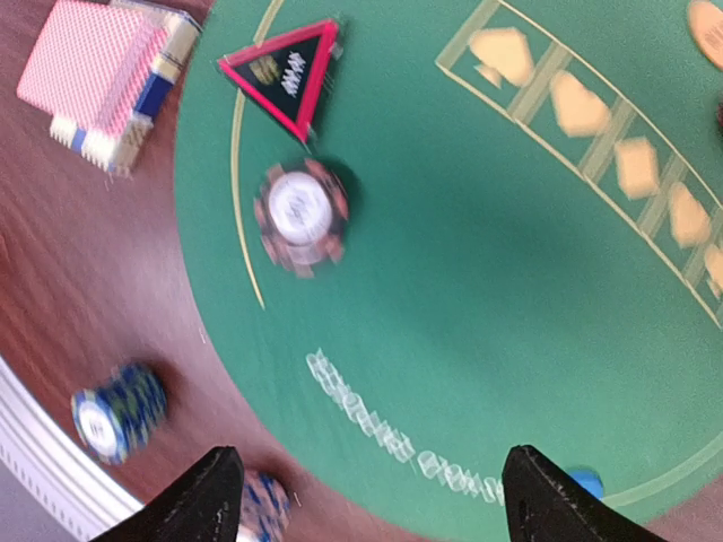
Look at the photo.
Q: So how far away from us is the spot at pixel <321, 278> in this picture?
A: approx. 18.0 cm
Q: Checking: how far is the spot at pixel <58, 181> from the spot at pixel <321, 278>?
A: approx. 18.9 cm
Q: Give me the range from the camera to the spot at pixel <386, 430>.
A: approx. 18.7 cm
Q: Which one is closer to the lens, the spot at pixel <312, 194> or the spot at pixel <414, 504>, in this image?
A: the spot at pixel <312, 194>
